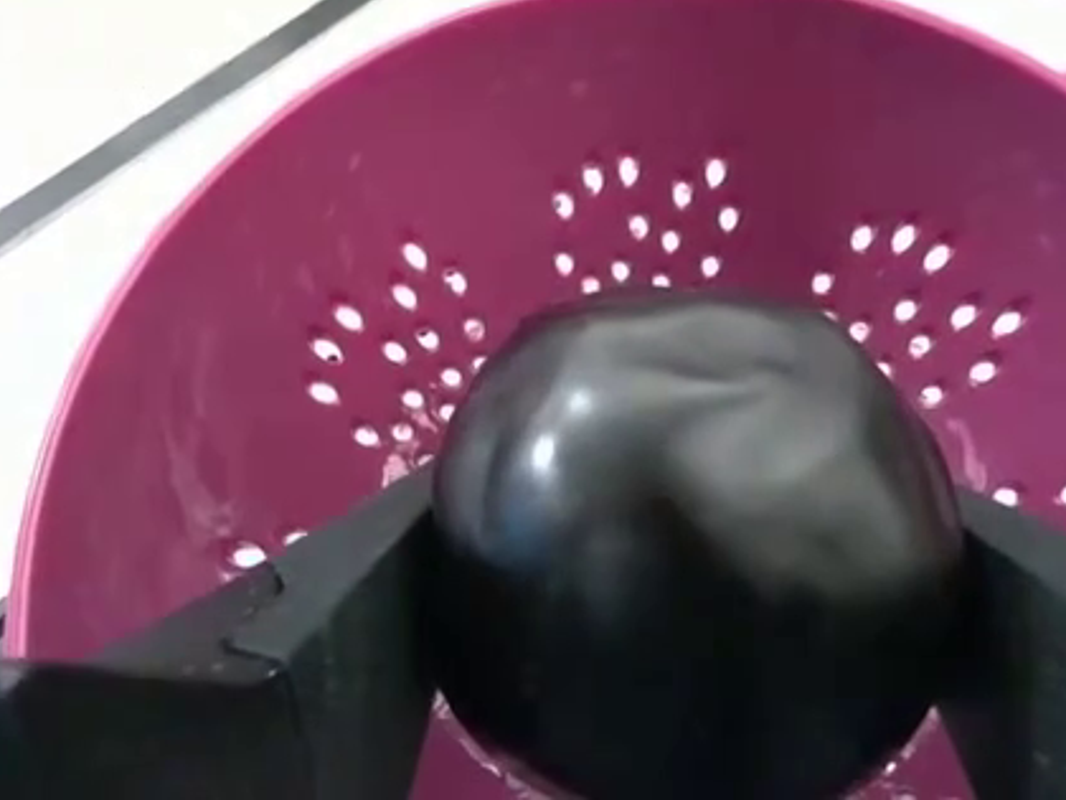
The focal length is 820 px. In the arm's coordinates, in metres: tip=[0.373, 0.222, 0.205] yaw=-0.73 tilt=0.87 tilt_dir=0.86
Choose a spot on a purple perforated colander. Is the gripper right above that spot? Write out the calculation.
Purple perforated colander: pixel (684, 130)
Going straight down, the gripper lands at: (674, 494)
Error right in the image ≈ 0.005 m
Error up in the image ≈ 0.066 m
Image right, in the arm's axes = (cos(yaw), sin(yaw)) = (cos(-0.73), sin(-0.73)) = (0.745, -0.667)
Image up, in the arm's axes = (-sin(yaw), cos(yaw)) = (0.667, 0.745)
Move = error right × image right + error up × image up = 0.005 × (0.745, -0.667) + 0.066 × (0.667, 0.745) = (0.048, 0.046) m
Target = tip + move = (0.373, 0.222) + (0.048, 0.046) = (0.421, 0.268) m
Distance to move = √(0.048² + 0.046²) = 0.066 m
Lined up (within 0.02 m)? 0.066 ≥ 0.02, so no
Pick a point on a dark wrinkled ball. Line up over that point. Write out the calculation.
Dark wrinkled ball: pixel (701, 537)
Going straight down, the gripper lands at: (674, 494)
Error right in the image ≈ 0.000 m
Error up in the image ≈ -0.016 m
Image right, in the arm's axes = (cos(yaw), sin(yaw)) = (cos(-0.73), sin(-0.73)) = (0.745, -0.667)
Image up, in the arm's axes = (-sin(yaw), cos(yaw)) = (0.667, 0.745)
Move = error right × image right + error up × image up = 0.000 × (0.745, -0.667) + (-0.016) × (0.667, 0.745) = (-0.011, -0.012) m
Target = tip + move = (0.373, 0.222) + (-0.011, -0.012) = (0.362, 0.210) m
Distance to move = √((-0.011)² + (-0.012)²) = 0.016 m
Lined up already (within 0.02 m)? 0.016 < 0.02, so yes
